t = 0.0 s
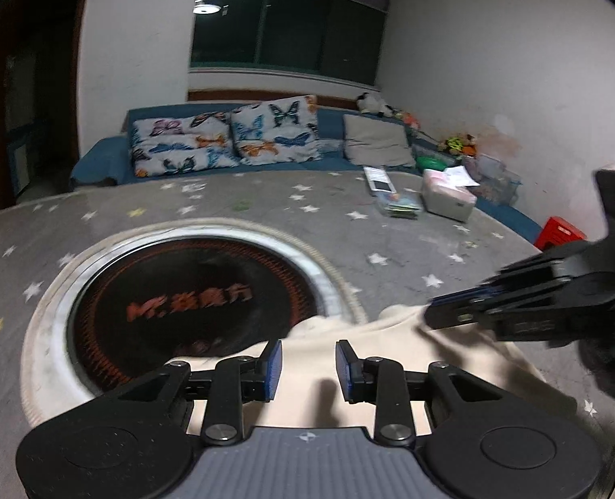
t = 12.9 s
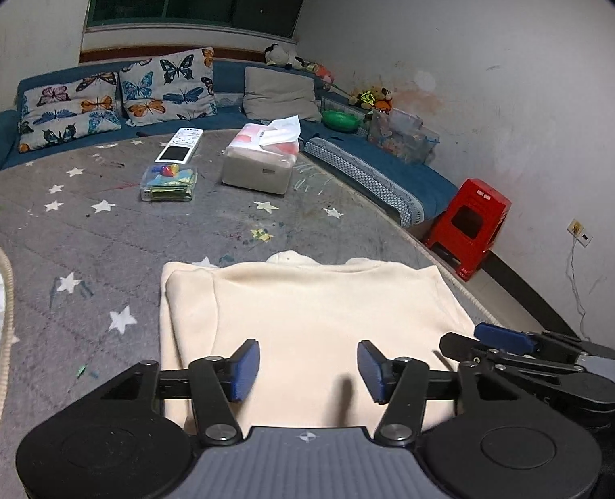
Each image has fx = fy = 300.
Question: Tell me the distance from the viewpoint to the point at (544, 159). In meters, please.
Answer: 1.317 meters

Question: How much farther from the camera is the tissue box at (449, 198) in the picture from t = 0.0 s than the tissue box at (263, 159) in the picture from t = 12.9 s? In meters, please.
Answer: 0.129 meters

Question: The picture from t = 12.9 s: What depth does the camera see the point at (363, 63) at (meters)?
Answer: 2.114 meters

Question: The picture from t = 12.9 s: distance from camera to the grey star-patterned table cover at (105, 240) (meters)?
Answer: 0.241 meters

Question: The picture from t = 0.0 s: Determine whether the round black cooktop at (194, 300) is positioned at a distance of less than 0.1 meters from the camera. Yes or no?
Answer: No

